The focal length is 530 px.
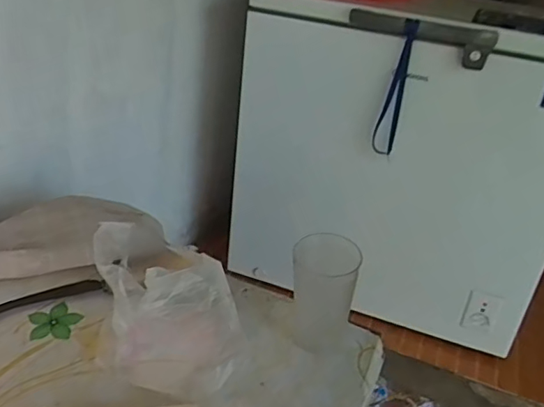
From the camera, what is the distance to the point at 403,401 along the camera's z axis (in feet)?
4.46

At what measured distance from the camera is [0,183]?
94.6 centimetres

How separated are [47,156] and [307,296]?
0.64m

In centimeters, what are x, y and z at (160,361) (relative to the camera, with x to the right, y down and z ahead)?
(-12.5, 17.7, 59.4)

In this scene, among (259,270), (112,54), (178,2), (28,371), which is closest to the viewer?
(28,371)

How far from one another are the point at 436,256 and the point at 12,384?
1.08 m

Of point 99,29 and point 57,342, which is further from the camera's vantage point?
point 99,29

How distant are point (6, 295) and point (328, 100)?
0.82 m

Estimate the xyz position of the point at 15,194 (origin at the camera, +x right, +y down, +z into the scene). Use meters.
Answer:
(-0.473, -0.017, 0.978)

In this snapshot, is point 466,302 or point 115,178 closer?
point 115,178

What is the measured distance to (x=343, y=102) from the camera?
4.025ft

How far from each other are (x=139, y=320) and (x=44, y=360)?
4.46 inches

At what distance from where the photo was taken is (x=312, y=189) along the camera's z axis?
1.40 meters

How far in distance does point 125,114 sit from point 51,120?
0.20m

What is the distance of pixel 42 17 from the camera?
3.034 feet

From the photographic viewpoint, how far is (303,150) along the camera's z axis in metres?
1.35

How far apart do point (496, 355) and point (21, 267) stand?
1.19 m

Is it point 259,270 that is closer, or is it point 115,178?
point 115,178

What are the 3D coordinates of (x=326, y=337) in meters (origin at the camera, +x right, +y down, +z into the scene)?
(0.067, 0.164, 0.648)

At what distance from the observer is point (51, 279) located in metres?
0.69

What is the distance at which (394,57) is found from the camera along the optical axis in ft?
3.67

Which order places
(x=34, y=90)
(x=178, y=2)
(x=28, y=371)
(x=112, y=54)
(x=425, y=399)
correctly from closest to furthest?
(x=28, y=371) → (x=34, y=90) → (x=112, y=54) → (x=178, y=2) → (x=425, y=399)

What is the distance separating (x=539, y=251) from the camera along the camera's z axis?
1248 millimetres
